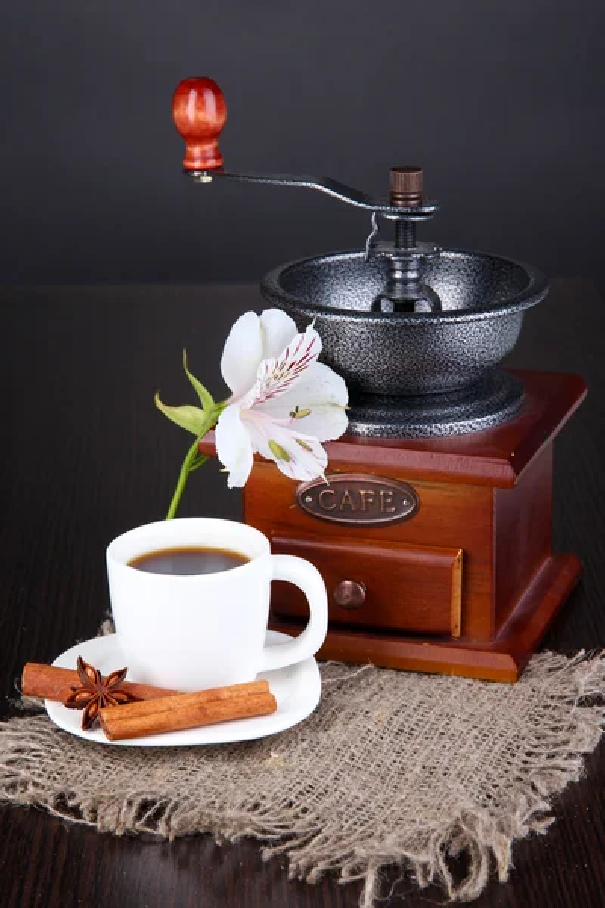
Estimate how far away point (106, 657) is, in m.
0.897
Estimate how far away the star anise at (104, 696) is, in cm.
89.2
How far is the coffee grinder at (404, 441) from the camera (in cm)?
95.8
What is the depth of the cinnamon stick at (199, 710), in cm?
87.7
